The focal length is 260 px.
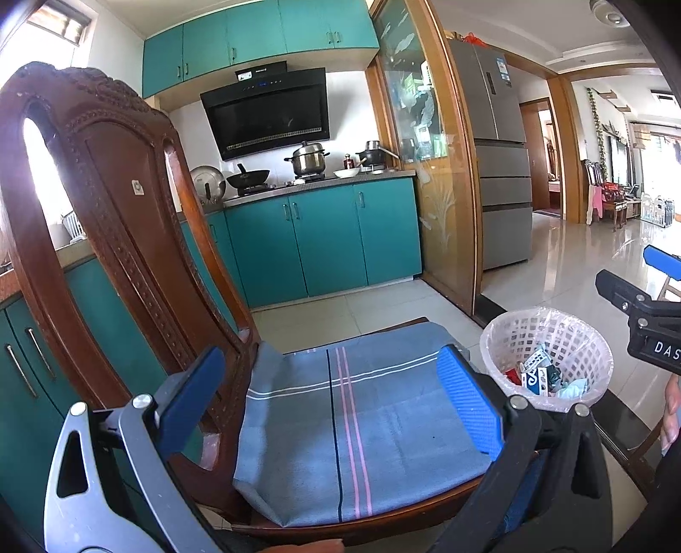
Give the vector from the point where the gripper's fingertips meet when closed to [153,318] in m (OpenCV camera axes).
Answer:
(-0.193, 0.014, 0.106)

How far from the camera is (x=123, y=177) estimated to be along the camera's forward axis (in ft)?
0.764

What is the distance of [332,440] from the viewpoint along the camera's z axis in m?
0.333

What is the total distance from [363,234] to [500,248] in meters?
1.072

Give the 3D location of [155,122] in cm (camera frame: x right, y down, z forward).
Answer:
(-31.1, -27.1, 33.1)

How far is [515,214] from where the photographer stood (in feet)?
5.242

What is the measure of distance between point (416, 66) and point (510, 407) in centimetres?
176.3

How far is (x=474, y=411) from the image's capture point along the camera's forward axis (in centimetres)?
7.0

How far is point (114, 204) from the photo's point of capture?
21.0 centimetres

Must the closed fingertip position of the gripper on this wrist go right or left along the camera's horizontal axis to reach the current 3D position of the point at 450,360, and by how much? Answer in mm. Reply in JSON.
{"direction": "right", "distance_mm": 51}

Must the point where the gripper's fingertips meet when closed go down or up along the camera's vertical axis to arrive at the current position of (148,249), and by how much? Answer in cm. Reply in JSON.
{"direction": "up", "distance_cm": 6.6}

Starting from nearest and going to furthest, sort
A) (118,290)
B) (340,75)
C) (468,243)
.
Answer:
(118,290), (468,243), (340,75)

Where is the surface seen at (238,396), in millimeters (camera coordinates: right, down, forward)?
(-138, 186, 349)

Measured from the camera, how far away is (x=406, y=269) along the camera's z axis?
72.13 inches

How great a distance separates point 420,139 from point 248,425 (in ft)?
5.596

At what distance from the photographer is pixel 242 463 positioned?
299 mm

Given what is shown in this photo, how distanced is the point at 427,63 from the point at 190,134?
190.5cm

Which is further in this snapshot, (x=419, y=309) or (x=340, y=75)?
(x=340, y=75)

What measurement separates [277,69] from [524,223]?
2238 mm

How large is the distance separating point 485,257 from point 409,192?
74.6 cm

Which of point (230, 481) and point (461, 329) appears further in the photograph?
point (461, 329)

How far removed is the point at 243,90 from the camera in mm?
1434

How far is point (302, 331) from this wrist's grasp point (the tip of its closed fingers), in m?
1.381

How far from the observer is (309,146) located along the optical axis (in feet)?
5.533

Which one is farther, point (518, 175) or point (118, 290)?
point (518, 175)

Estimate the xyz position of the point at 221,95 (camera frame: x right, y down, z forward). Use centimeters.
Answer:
(-76.4, -125.9, 140.7)

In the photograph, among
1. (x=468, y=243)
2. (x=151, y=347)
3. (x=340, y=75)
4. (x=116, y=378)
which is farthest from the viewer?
(x=340, y=75)
